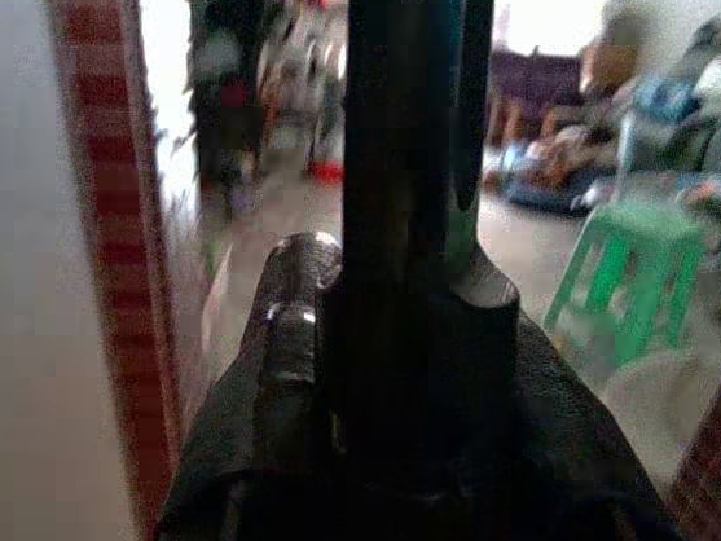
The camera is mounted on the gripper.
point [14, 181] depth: 429 mm.
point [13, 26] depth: 371 mm.
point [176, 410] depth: 567 mm.
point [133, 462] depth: 600 mm.
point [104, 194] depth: 437 mm.
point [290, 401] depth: 63 mm.
